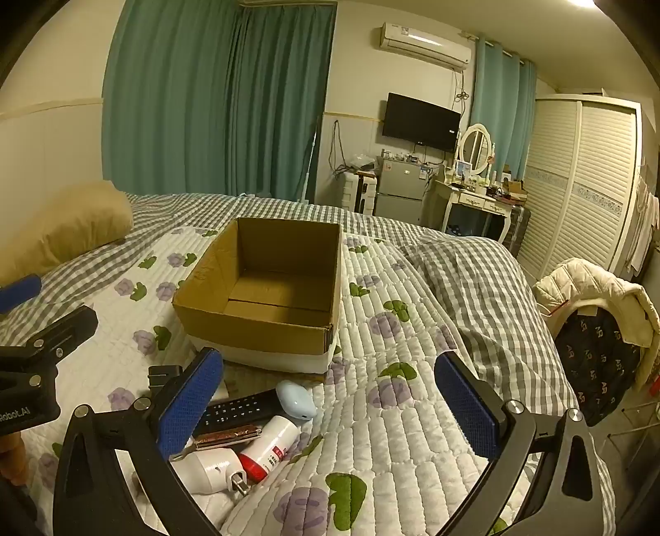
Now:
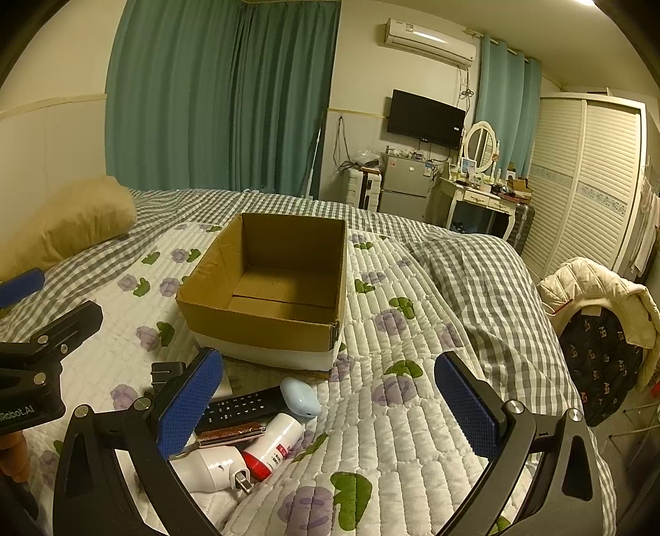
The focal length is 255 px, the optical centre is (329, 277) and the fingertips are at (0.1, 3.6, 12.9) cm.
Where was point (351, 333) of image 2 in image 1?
[346, 336]
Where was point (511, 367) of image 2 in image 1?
[505, 368]
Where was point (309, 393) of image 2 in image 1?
[305, 395]
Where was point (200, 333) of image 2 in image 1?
[197, 337]
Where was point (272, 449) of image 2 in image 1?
[268, 451]
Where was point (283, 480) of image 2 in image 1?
[279, 481]
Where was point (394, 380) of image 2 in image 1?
[389, 382]
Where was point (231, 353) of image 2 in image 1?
[228, 357]
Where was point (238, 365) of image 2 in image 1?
[235, 368]
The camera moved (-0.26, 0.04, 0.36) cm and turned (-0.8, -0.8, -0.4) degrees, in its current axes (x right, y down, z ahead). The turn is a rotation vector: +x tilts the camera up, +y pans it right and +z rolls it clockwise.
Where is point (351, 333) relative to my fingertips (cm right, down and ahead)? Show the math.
Same point in image 1: (346, 336)
Lens distortion: small
With the camera's turn undone = (346, 336) rotated by (0.8, 0.8, 0.4) degrees = (349, 332)
Disparity in x = 349 - 351 = -2 px, too small to triangulate
Depth ≈ 36.0 cm
Right of the camera ≈ 3.2 cm
Down from the camera ≈ 8.1 cm
From the fingertips = (right, down, depth) - fingertips = (3.2, 8.1, 36.0) - (0.1, 3.6, 12.9) = (3.1, 4.5, 23.1) cm
Is that point where the fingertips would close? no
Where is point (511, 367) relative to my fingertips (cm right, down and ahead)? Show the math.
Same point in image 1: (505, 368)
Lens distortion: too large to triangulate
Depth ≈ 20.7 cm
Right of the camera ≈ 19.4 cm
Down from the camera ≈ 9.6 cm
From the fingertips = (right, down, depth) - fingertips = (19.4, 9.6, 20.7) - (0.1, 3.6, 12.9) = (19.3, 6.0, 7.8) cm
Is that point where the fingertips would close? no
